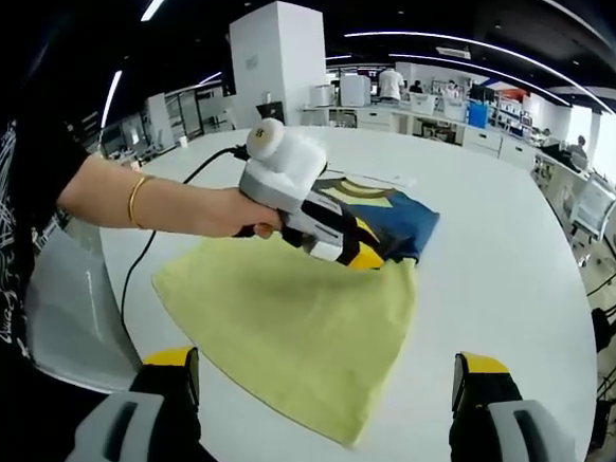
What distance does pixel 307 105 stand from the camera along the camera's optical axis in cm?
272.2

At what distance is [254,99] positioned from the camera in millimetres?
2702

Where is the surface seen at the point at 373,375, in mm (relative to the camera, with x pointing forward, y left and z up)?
(166, -58, -132)

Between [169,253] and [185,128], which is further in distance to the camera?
[185,128]

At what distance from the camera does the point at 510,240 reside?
0.929 ft

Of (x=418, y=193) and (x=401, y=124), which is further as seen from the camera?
(x=401, y=124)

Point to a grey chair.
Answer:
(64, 322)

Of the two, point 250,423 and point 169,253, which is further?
point 169,253

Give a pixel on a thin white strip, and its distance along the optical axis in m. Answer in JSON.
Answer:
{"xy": [387, 180], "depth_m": 0.499}

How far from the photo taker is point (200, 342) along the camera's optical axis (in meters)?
0.211

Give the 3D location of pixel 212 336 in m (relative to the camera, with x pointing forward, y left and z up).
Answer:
(0.217, 0.112, -0.118)

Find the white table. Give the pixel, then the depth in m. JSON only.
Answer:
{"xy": [503, 254], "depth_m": 0.260}

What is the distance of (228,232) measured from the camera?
0.226m

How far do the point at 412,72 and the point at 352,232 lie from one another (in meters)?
6.865

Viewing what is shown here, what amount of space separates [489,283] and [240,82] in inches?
139.22

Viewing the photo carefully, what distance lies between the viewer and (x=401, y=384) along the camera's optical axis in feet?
0.503

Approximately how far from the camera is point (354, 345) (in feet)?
0.641

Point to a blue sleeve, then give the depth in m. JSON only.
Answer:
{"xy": [405, 224], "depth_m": 0.336}

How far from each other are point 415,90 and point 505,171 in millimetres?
5821

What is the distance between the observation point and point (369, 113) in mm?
2096

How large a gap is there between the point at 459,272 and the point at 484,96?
6056 mm
